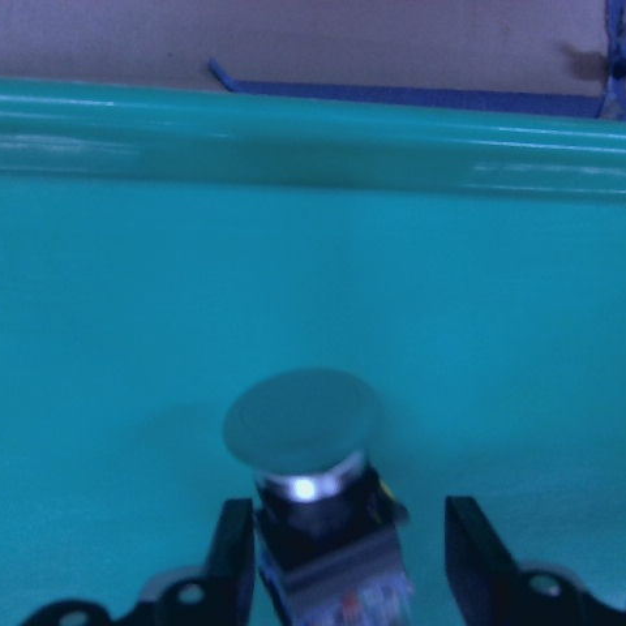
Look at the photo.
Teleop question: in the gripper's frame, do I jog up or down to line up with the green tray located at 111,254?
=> up
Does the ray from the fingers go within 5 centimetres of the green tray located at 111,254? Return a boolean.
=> false
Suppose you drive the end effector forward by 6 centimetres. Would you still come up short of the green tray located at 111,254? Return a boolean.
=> false
